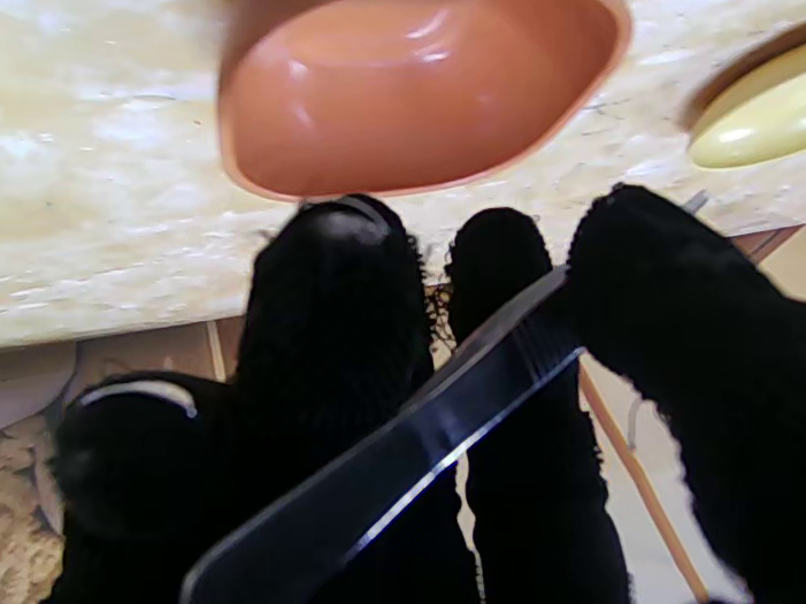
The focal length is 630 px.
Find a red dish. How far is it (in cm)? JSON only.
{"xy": [416, 60], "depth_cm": 18.1}
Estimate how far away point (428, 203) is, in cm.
31.8
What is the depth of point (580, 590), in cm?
10.0
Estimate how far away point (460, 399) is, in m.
0.085
